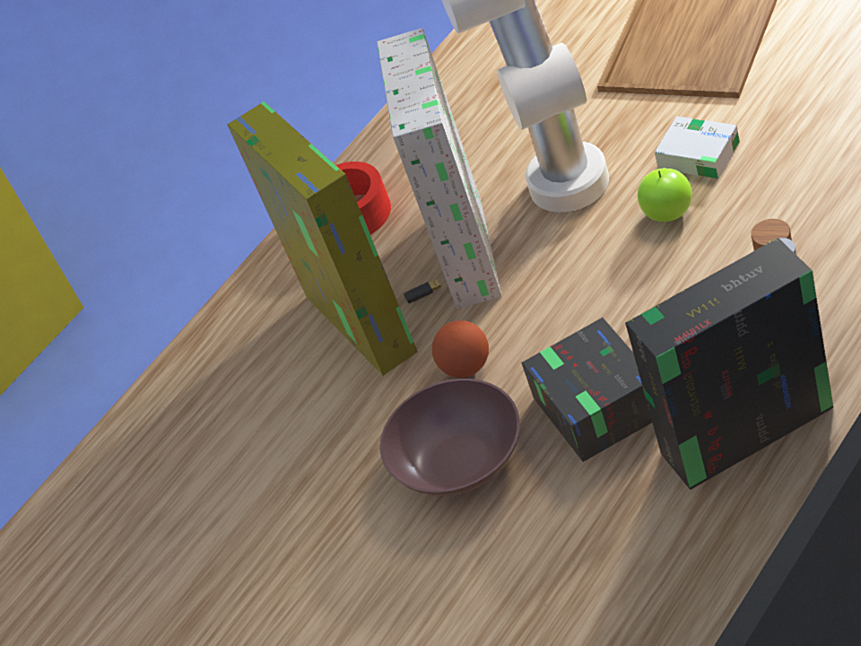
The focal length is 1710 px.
Relative to the camera, the box near <324, 236> sits at a depth of 6.2 feet.
Weighing the surface at <372, 296> against the surface at <116, 50> for camera distance, the nearer is the surface at <372, 296>.
The range from the camera to the surface at <533, 99> is 6.7 feet.
